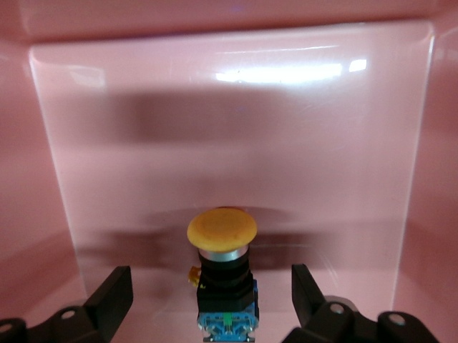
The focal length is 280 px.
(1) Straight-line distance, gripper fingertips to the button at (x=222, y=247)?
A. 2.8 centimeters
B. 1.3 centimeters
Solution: A
